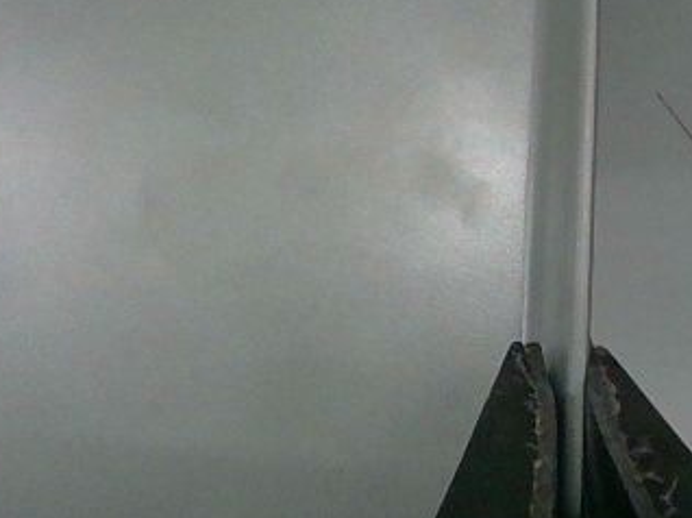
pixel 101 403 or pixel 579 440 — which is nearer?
pixel 579 440

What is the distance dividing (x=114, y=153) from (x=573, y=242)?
0.237 feet

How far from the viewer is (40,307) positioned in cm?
13.4

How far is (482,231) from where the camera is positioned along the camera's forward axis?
0.112 metres

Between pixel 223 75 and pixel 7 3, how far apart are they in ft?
0.151

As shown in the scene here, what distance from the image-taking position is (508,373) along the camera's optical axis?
0.089 meters

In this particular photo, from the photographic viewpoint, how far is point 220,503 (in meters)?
0.118

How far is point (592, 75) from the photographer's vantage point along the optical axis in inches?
4.55

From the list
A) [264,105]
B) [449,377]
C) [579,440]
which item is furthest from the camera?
[264,105]

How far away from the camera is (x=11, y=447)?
131mm

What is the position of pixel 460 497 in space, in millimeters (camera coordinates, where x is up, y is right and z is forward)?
(-19, 10, 73)

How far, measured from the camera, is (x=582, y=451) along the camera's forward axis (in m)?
0.086

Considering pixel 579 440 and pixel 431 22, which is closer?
pixel 579 440

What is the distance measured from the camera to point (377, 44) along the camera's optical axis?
125 mm

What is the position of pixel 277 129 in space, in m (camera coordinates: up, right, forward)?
(0.019, -0.010, 0.127)

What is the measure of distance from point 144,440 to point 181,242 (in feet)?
0.089

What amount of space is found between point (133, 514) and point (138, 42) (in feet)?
0.230

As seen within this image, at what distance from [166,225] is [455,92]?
0.150ft

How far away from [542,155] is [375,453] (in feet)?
0.142

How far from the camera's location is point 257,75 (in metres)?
0.131

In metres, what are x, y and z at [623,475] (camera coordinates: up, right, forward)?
(-0.019, 0.024, 0.075)

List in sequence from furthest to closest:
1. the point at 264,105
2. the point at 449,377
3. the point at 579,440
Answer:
the point at 264,105, the point at 449,377, the point at 579,440
